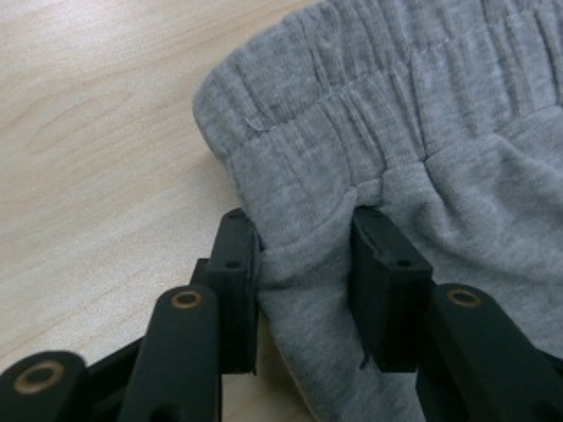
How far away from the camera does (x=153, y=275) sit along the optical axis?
0.369ft

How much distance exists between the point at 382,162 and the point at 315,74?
26 mm

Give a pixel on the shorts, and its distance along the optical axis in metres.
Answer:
[463,176], 0.094 metres

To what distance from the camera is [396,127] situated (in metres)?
0.093

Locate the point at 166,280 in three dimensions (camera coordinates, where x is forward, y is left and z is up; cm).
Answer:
(11.2, 3.4, -2.1)

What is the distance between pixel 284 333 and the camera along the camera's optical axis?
87mm

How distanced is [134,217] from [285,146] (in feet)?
0.197

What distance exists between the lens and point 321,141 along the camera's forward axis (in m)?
0.086

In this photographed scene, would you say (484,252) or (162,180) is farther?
(162,180)

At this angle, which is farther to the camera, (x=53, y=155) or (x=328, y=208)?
(x=53, y=155)

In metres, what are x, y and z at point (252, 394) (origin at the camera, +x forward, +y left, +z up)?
(0.105, 0.008, -0.051)

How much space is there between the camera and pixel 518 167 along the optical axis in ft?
0.313

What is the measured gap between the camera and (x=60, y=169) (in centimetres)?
12.0

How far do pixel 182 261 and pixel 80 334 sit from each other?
3.5cm

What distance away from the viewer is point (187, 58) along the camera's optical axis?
0.443 ft

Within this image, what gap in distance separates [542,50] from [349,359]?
9.3 cm

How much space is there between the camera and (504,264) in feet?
0.304
